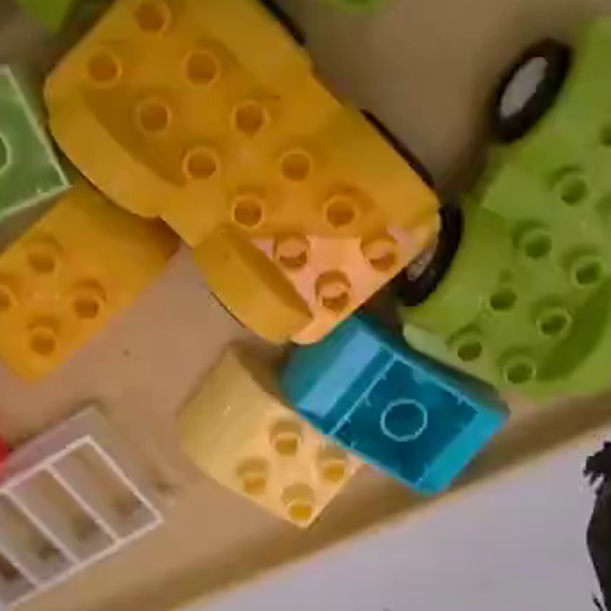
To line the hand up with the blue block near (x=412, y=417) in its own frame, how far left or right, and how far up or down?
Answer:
Right 0.044 meters / down 0.054 meters.
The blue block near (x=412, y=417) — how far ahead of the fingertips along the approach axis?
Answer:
0.085 meters.
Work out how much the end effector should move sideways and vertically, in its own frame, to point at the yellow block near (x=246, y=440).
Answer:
Left 0.002 meters / down 0.061 meters.
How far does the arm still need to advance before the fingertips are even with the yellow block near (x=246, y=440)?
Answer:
0.084 meters.
